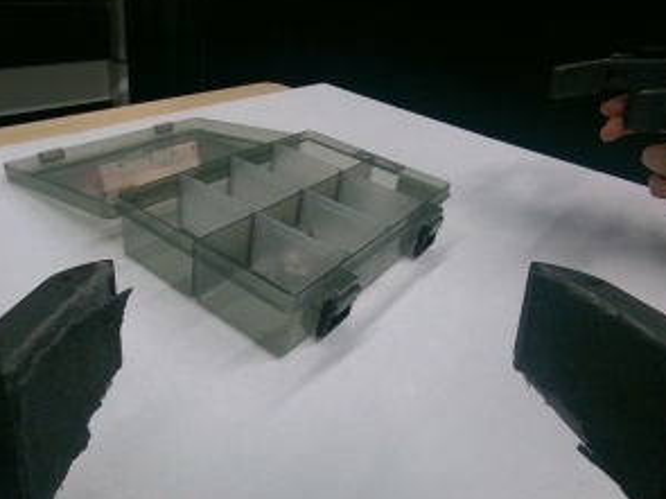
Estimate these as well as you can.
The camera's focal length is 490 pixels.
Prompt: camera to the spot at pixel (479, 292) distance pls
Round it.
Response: 33 cm

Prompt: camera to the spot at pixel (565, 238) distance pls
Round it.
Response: 43 cm

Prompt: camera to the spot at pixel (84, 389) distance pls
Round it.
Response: 7 cm

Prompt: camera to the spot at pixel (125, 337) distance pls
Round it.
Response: 24 cm

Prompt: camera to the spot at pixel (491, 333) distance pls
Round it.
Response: 30 cm

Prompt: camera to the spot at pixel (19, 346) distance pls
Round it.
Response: 6 cm

